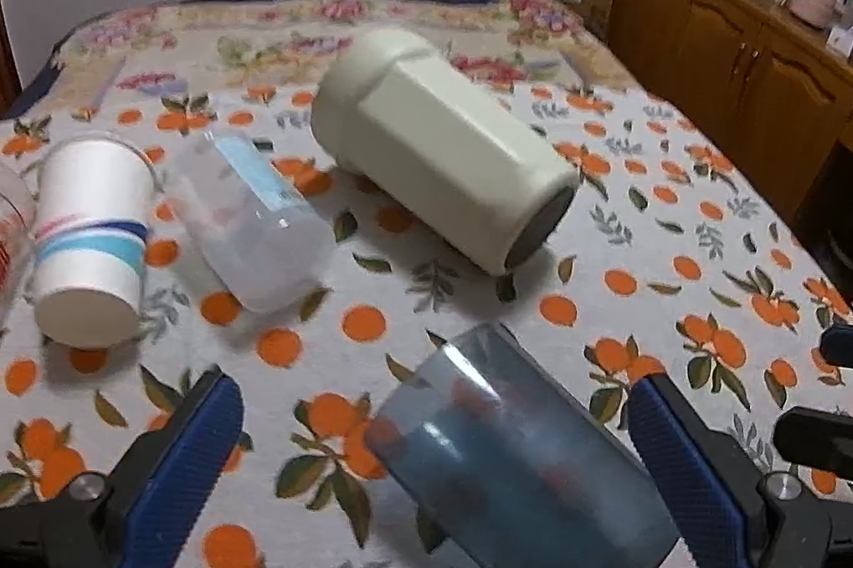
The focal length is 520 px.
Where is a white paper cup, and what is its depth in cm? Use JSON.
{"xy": [90, 241], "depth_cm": 18.3}
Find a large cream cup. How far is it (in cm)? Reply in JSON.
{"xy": [442, 152], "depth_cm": 24.4}
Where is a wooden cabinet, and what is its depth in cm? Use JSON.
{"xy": [752, 73], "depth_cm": 128.6}
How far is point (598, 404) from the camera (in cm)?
22.6
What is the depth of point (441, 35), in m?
1.19
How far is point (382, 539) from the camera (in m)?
0.17
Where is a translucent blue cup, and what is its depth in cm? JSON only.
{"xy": [516, 474], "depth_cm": 14.0}
